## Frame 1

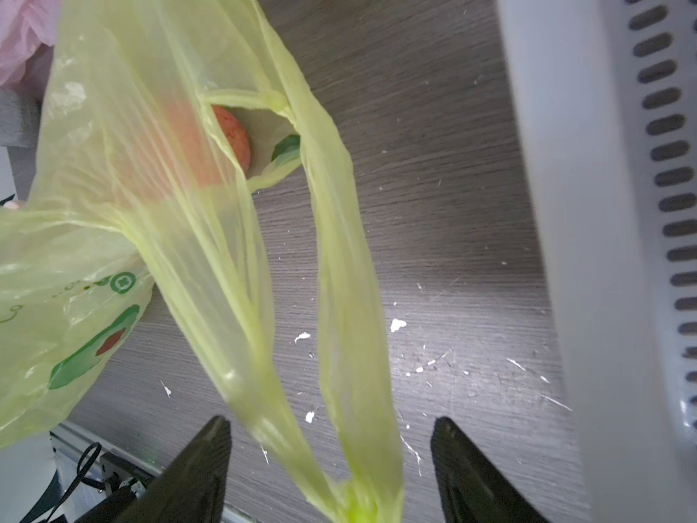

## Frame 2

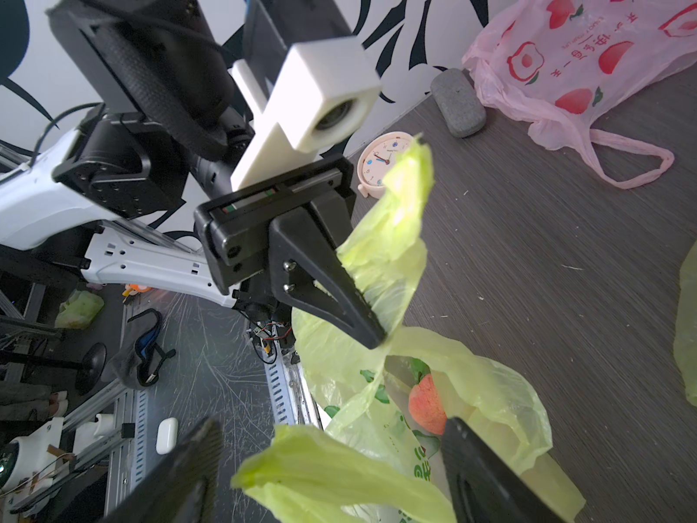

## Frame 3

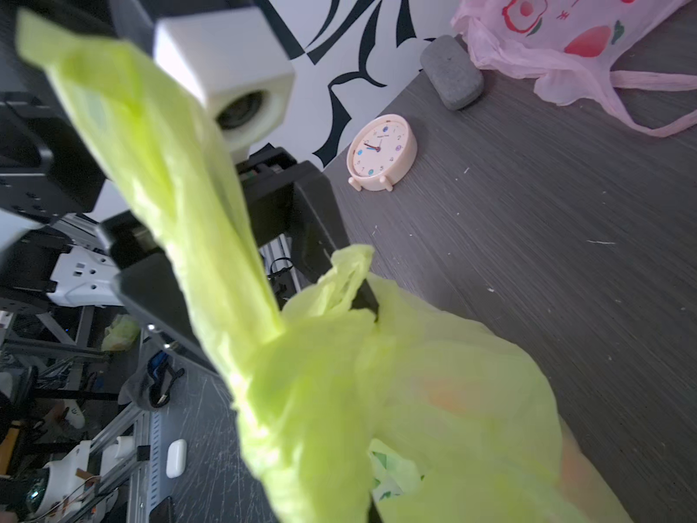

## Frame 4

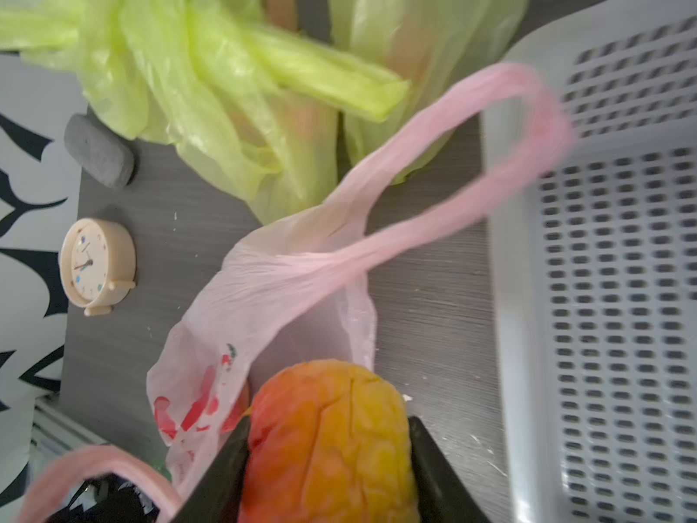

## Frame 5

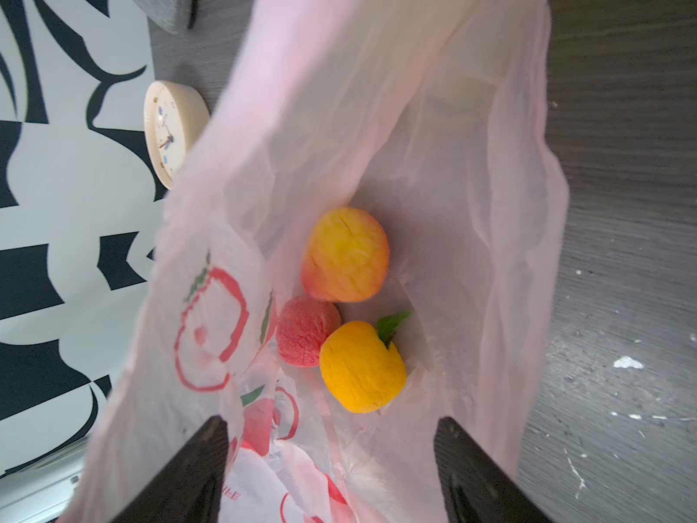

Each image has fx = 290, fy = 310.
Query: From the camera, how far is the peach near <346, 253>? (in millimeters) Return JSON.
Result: {"estimate_mm": 196}
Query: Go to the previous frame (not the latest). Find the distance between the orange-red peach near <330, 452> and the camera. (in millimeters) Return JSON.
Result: {"estimate_mm": 66}
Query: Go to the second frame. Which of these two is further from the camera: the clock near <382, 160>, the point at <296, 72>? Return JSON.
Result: {"estimate": "clock near <382, 160>"}
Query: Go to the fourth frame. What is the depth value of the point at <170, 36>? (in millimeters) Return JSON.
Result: {"estimate_mm": 147}
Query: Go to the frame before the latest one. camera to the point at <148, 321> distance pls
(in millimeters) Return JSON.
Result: {"estimate_mm": 417}
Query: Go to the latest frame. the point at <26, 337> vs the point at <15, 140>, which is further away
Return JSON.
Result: {"estimate": "point at <26, 337>"}
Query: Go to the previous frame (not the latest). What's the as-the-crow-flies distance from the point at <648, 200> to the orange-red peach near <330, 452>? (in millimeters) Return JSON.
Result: {"estimate_mm": 288}
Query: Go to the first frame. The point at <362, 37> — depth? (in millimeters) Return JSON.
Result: {"estimate_mm": 165}
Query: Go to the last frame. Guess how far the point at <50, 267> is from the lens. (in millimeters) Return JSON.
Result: {"estimate_mm": 451}
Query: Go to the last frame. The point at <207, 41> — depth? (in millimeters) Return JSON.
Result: {"estimate_mm": 332}
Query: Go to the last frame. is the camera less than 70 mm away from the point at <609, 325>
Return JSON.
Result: {"estimate": false}
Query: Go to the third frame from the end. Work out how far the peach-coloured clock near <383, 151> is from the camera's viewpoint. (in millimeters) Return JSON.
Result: {"estimate_mm": 512}
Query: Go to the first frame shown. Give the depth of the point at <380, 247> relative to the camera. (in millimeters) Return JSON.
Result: {"estimate_mm": 179}
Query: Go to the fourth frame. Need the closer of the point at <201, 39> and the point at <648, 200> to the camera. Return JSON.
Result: {"estimate": "point at <201, 39>"}
